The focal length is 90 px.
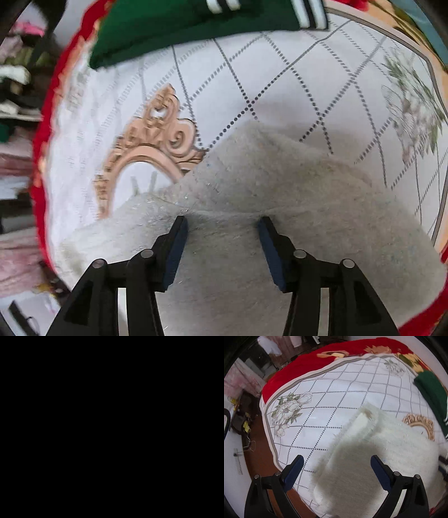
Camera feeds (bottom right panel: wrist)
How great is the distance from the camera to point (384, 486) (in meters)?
0.066

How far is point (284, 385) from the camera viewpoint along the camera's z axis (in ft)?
0.907

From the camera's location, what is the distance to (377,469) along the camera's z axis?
84 mm

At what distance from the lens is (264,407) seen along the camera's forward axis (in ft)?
0.893
